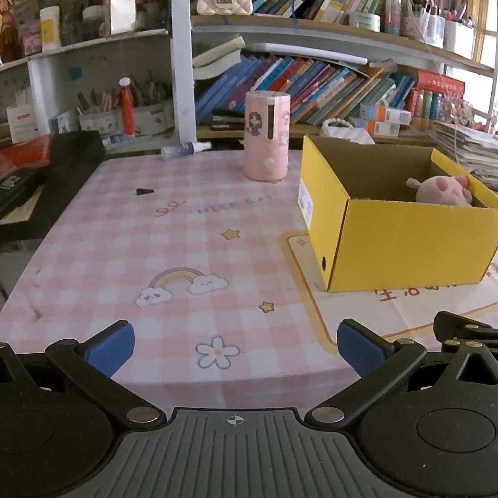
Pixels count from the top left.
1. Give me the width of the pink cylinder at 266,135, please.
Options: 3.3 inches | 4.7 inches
3.3 inches
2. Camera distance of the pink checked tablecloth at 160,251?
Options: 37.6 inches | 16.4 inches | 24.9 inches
16.4 inches
